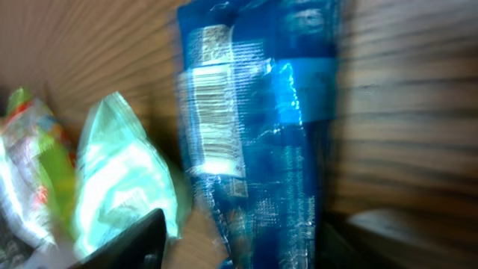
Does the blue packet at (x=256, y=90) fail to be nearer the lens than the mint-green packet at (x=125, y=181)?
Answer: no
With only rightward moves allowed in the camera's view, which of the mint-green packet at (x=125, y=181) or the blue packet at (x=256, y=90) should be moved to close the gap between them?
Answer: the mint-green packet
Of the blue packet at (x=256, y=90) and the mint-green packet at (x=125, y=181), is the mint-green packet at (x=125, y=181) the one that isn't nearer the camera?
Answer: yes
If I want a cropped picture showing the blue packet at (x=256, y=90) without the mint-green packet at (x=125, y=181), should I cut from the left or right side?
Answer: left
